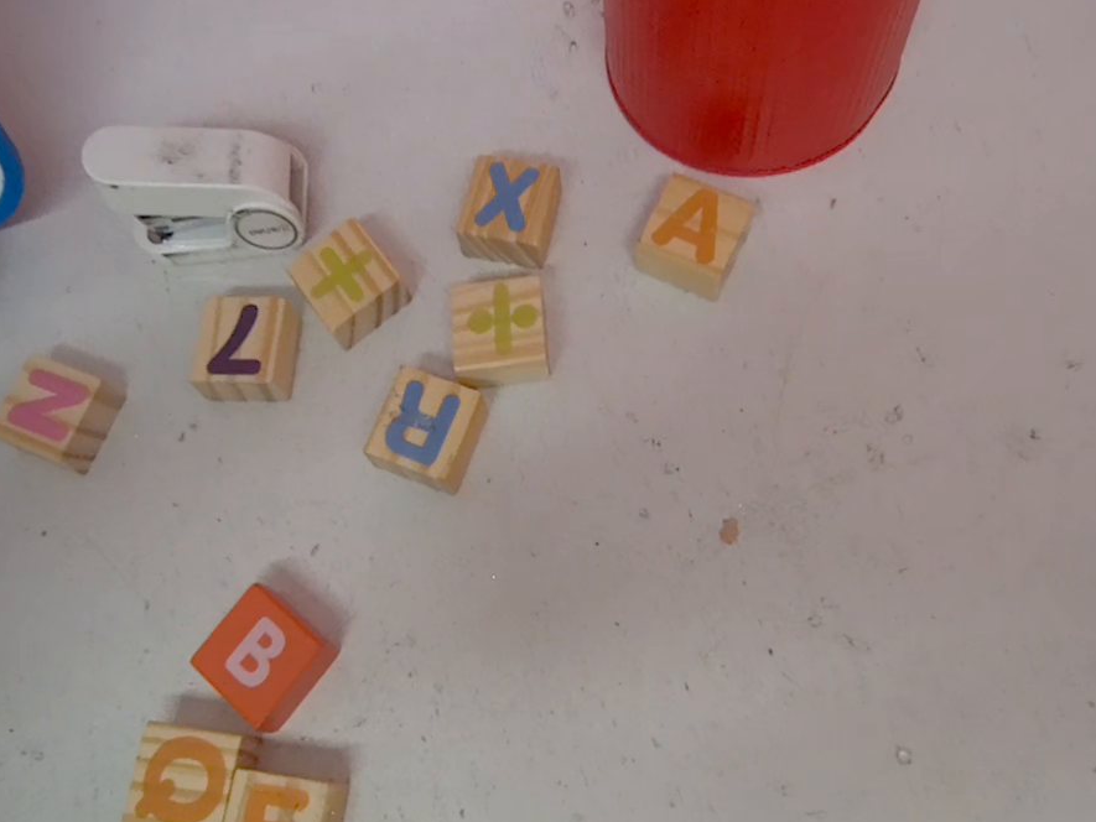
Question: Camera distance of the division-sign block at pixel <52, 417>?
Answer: 27.9 centimeters

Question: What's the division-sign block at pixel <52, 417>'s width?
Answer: 3.5 centimeters

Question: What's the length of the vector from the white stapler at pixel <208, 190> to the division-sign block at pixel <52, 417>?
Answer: 8.8 centimeters

